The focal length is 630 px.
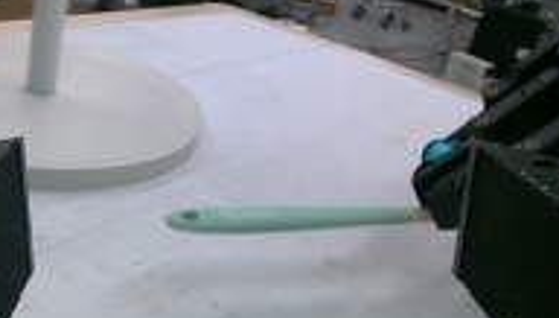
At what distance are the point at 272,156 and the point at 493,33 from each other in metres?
3.02

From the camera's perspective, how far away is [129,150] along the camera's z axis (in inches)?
13.28

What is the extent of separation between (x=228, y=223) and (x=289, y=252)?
0.197 ft

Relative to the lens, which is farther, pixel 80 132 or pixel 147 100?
pixel 147 100

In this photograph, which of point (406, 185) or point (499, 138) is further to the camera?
point (406, 185)

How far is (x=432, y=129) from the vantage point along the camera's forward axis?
530 mm

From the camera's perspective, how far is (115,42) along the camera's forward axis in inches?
21.41

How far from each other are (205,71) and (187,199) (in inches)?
8.72

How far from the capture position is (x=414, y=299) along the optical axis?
30.1 centimetres

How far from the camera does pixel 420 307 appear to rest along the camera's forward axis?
296mm

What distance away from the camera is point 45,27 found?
0.36 meters

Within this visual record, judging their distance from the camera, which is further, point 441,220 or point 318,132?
point 318,132

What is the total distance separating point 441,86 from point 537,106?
36.2 centimetres

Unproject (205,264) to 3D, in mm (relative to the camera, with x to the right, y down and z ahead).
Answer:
(-34, 47, 282)

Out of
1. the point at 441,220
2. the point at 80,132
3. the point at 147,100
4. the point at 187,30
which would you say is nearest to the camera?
the point at 441,220

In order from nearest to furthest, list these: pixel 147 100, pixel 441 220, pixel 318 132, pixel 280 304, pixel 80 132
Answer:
pixel 280 304 → pixel 441 220 → pixel 80 132 → pixel 147 100 → pixel 318 132

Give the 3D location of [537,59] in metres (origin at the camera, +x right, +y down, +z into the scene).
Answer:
(0.119, -0.047, 0.316)

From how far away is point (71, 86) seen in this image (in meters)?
0.40

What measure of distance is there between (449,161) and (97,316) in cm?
17.0

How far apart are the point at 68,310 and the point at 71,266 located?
0.03 meters

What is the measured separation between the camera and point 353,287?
298 mm

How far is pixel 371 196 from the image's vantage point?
0.39 m

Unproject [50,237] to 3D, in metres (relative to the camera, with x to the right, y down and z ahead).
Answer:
(-0.101, 0.035, 0.269)
